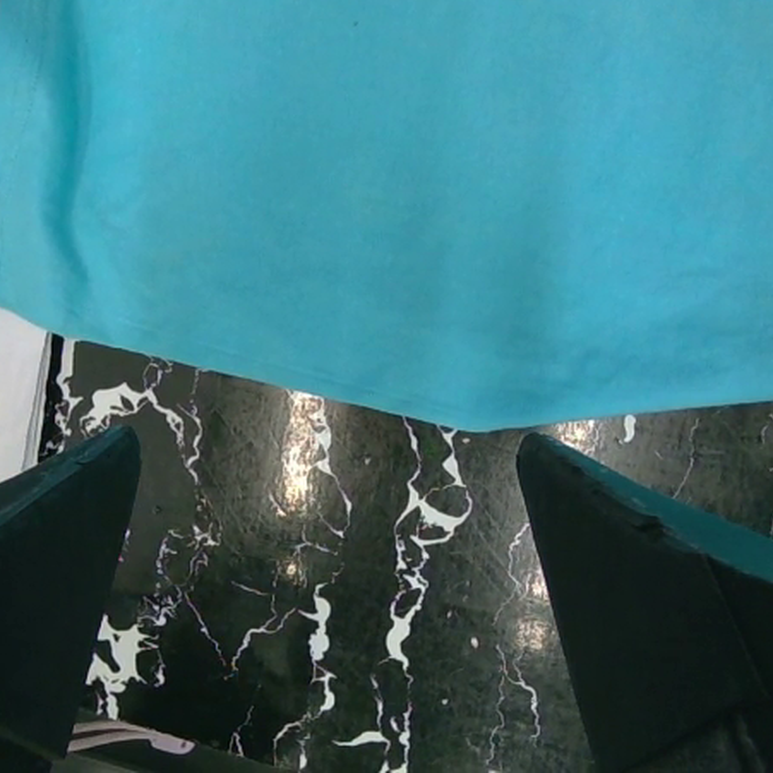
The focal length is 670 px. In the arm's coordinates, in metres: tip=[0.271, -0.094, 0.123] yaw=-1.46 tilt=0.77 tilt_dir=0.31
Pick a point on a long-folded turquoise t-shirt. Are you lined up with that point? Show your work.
Long-folded turquoise t-shirt: pixel (465, 189)
Going straight down, the gripper lands at: (385, 385)
Offset right in the picture ~ 0.028 m
Offset up in the picture ~ 0.073 m
Picture right, in the arm's axes = (cos(yaw), sin(yaw)) = (cos(-1.46), sin(-1.46)) = (0.111, -0.994)
Picture up, in the arm's axes = (-sin(yaw), cos(yaw)) = (0.994, 0.111)
Move = offset right * picture right + offset up * picture up = 0.028 * (0.111, -0.994) + 0.073 * (0.994, 0.111) = (0.076, -0.020) m
Target = tip + move = (0.271, -0.094) + (0.076, -0.020) = (0.347, -0.114) m
Length of the move = sqrt(0.076**2 + (-0.020)**2) = 0.079 m
Lined up (within 0.02 m)? 0.079 >= 0.02, so no
